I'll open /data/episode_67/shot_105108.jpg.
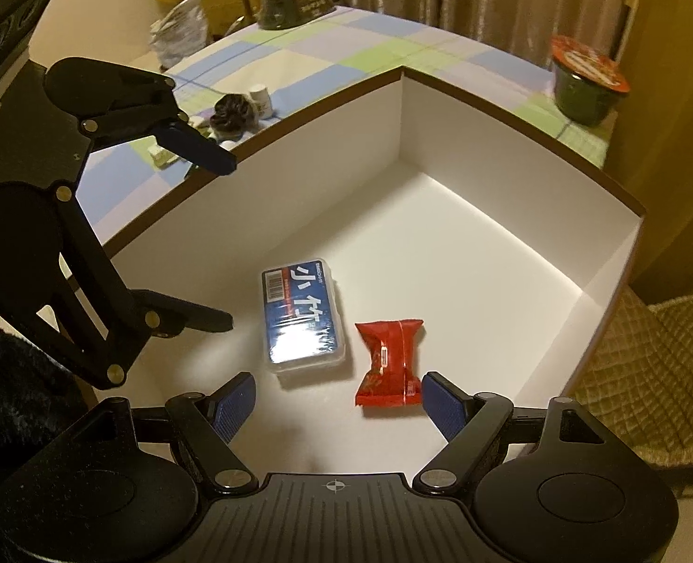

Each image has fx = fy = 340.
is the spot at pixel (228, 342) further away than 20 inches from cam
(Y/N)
N.

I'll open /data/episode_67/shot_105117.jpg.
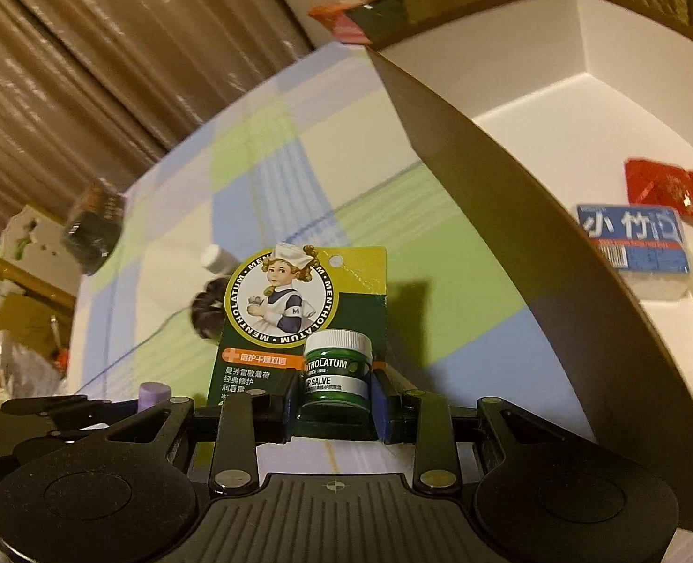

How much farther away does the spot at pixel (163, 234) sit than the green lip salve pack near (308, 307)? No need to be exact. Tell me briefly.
The spot at pixel (163, 234) is farther by 11 inches.

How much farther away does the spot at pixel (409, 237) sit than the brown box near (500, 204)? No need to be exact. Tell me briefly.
It's 5 inches farther away.

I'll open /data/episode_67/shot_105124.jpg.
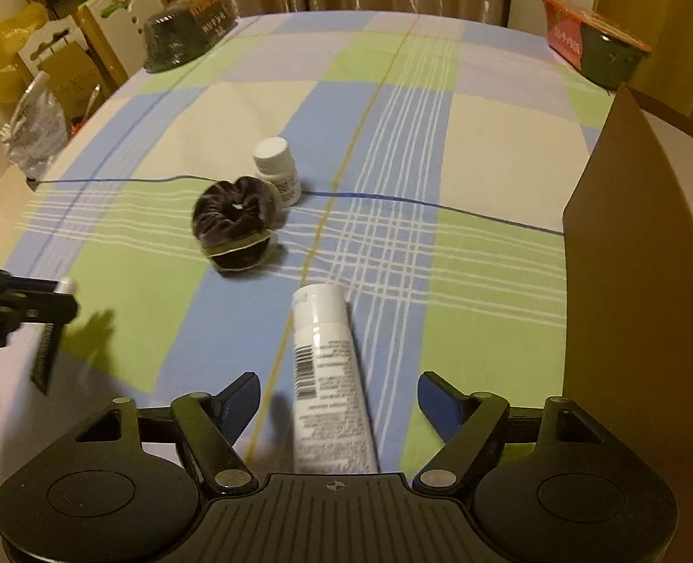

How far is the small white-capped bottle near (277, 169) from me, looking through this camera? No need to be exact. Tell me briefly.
It's roughly 9 inches from the lens.

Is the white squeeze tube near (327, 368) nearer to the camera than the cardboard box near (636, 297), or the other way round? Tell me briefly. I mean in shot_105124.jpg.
The cardboard box is the nearer one.

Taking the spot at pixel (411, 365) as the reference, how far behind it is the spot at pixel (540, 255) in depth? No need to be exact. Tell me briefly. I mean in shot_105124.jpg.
1 inch farther.

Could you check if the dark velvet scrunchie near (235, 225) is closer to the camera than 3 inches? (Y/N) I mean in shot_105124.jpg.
N.

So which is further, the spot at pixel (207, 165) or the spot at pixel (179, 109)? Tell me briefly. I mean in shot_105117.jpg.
The spot at pixel (179, 109), by depth.

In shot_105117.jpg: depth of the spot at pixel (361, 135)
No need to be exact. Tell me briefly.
The depth is 15 inches.

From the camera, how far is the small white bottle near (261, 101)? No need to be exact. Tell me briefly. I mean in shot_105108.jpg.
Roughly 16 inches from the viewpoint.

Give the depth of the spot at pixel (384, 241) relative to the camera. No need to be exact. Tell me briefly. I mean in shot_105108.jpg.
Estimated at 12 inches.

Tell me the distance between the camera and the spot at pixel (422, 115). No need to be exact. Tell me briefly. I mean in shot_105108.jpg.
Maybe 12 inches.

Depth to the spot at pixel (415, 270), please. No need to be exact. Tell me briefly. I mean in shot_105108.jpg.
The camera is 12 inches from the spot at pixel (415, 270).

